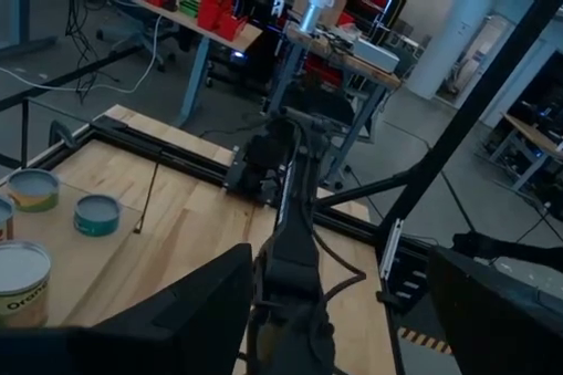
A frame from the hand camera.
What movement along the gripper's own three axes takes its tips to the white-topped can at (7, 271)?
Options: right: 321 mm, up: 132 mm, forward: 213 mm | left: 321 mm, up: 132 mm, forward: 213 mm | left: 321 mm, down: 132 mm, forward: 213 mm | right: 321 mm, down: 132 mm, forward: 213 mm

left: 321 mm, down: 132 mm, forward: 213 mm

